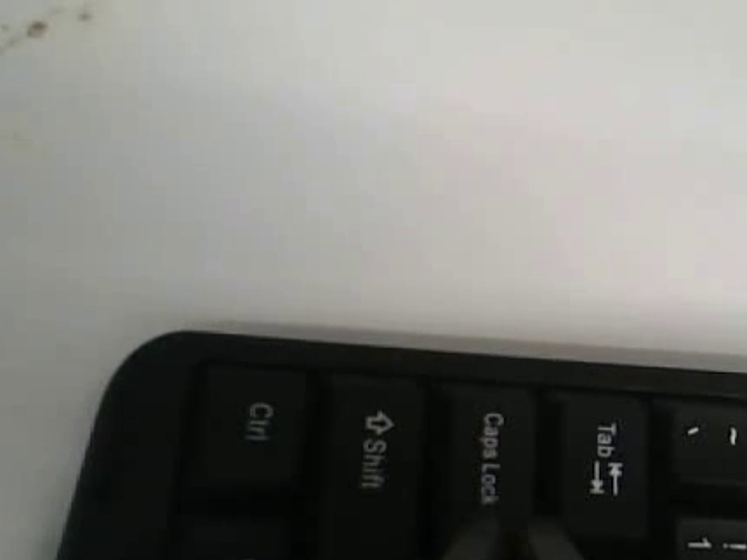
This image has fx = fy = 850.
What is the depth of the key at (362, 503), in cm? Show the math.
Real size: about 1.5 cm
Edges: (320, 500), (419, 507)
Size in pixels = sqrt((419 - 320)^2 + (507 - 500)^2) = 99 px
Distance = focal length * real size / size in pixels = 850 * 1.5 / 99 = 12.9 cm
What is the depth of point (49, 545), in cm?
14.3
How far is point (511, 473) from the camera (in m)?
0.138
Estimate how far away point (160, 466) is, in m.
0.135
